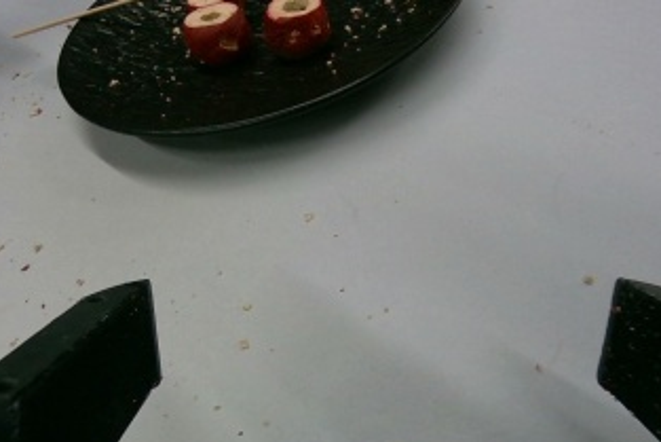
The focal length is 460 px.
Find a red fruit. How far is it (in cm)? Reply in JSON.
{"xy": [303, 34], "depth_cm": 19.9}
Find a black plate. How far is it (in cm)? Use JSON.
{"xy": [136, 87], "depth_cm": 21.6}
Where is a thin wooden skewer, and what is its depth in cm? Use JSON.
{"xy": [53, 24], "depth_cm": 31.6}
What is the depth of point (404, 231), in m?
0.155
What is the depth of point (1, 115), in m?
0.258
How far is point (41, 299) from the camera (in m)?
0.170
